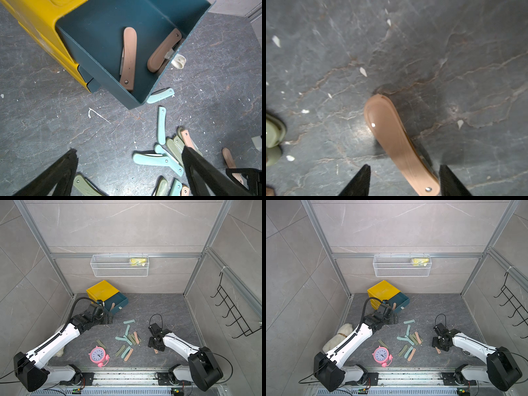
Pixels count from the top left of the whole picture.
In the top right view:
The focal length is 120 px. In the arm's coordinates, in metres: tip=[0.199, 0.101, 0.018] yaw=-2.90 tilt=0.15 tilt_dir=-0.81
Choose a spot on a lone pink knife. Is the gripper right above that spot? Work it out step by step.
Lone pink knife: at (396, 141)
Going straight down, the gripper lands at: (407, 169)
Gap right in the image: about -0.008 m
Gap up in the image: about 0.025 m
Image right, in the arm's axes = (cos(yaw), sin(yaw)) = (cos(-2.90), sin(-2.90)) = (-0.971, -0.239)
Image up, in the arm's axes = (-sin(yaw), cos(yaw)) = (0.239, -0.971)
Move = gap right * image right + gap up * image up = -0.008 * (-0.971, -0.239) + 0.025 * (0.239, -0.971) = (0.014, -0.022) m
Target = tip + move = (0.199, 0.101) + (0.014, -0.022) = (0.213, 0.079) m
Length of the move = sqrt(0.014^2 + (-0.022)^2) = 0.026 m
Lined up (within 0.02 m)? 0.026 >= 0.02, so no
